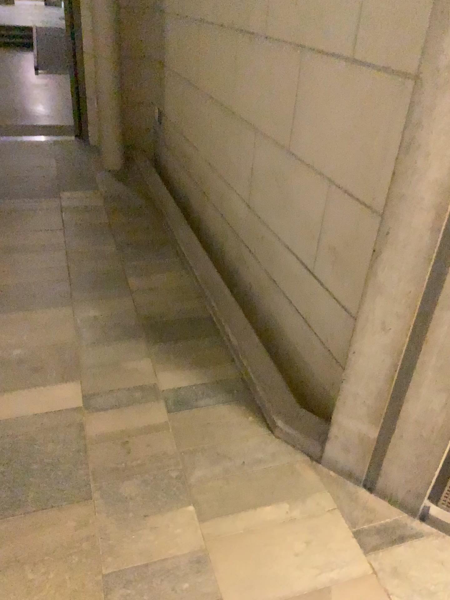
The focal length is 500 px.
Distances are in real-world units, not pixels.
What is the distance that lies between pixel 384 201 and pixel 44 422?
141 cm

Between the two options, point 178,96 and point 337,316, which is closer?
point 337,316

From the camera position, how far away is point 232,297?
9.51 ft

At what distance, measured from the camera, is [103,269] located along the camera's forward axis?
112 inches

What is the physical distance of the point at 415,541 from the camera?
1.53 metres

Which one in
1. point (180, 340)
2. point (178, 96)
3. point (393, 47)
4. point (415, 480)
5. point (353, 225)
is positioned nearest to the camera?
point (393, 47)

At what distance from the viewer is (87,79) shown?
4.78m

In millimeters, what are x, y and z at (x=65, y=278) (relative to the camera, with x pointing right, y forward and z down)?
(-875, 2742, -80)

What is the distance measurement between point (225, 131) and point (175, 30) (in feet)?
4.62

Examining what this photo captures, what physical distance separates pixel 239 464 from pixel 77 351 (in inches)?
35.9

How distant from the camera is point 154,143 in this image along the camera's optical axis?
4637 millimetres

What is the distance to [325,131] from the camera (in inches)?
71.8

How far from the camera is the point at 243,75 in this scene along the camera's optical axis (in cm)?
253

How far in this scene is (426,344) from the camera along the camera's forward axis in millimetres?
1349

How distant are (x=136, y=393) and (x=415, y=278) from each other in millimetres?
1197

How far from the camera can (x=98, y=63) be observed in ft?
14.1

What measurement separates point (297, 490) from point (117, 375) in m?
0.88

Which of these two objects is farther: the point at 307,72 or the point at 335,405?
the point at 307,72

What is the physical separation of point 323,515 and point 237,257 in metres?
1.66

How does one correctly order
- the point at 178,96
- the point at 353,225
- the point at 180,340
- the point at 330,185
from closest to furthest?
the point at 353,225 → the point at 330,185 → the point at 180,340 → the point at 178,96

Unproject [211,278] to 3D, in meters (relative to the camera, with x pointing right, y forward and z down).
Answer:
(-0.07, 2.74, -0.08)

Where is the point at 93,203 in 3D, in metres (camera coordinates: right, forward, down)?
(-0.98, 3.73, -0.67)

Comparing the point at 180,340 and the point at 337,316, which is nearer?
the point at 337,316
